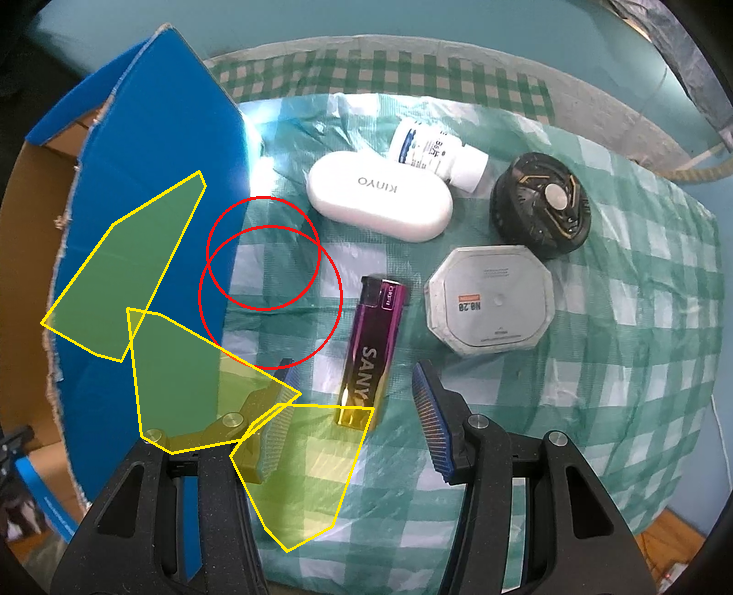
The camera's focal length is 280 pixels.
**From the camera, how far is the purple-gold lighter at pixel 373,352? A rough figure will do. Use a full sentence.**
The distance between the lens and the purple-gold lighter at pixel 373,352 is 136 millimeters.

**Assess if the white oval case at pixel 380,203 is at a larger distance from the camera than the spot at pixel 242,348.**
No.

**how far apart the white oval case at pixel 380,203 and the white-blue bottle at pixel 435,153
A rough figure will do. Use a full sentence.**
Measured in 3D, the distance from the white oval case at pixel 380,203 to the white-blue bottle at pixel 435,153 is 40 millimeters.

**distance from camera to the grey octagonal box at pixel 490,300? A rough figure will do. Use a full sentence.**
The grey octagonal box at pixel 490,300 is at a depth of 122 millimeters.

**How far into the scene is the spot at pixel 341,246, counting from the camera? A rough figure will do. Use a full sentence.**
From the look of it, the spot at pixel 341,246 is 151 millimeters from the camera.

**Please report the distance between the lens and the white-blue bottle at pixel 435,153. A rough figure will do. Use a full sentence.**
The distance from the camera to the white-blue bottle at pixel 435,153 comes out to 125 millimeters.

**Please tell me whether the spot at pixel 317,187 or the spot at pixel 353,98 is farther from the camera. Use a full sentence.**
For the spot at pixel 317,187 versus the spot at pixel 353,98, the deeper object is the spot at pixel 353,98.

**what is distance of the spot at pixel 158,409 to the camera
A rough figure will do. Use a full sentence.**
The spot at pixel 158,409 has a depth from the camera of 96 millimeters.

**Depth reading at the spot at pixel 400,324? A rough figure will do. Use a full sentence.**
In camera coordinates, the spot at pixel 400,324 has a depth of 146 millimeters.

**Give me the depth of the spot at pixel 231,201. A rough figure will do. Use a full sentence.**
The image puts the spot at pixel 231,201 at a depth of 141 millimeters.

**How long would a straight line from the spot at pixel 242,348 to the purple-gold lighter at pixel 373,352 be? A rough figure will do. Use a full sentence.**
The distance separating the spot at pixel 242,348 and the purple-gold lighter at pixel 373,352 is roughly 77 millimeters.

